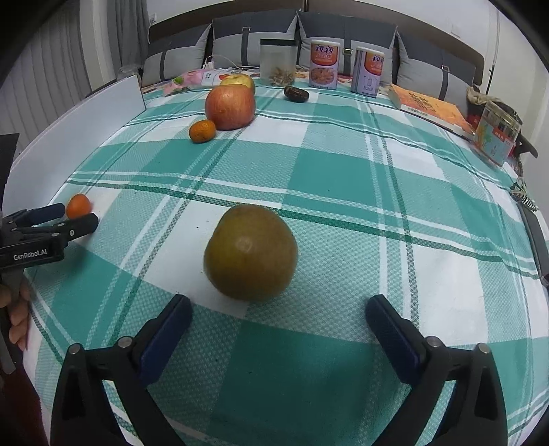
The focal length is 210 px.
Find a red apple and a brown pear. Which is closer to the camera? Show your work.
Red apple: at (231, 106), depth ≈ 20.9 cm
Brown pear: at (250, 252), depth ≈ 8.5 cm
Compare the depths: 8.5 < 20.9
Closer: brown pear
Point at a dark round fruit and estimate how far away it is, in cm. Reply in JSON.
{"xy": [296, 93], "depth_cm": 29.6}
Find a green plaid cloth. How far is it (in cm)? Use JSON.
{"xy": [343, 192], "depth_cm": 16.7}
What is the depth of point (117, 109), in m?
0.278
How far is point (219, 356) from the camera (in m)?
0.094
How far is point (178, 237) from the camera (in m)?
0.140
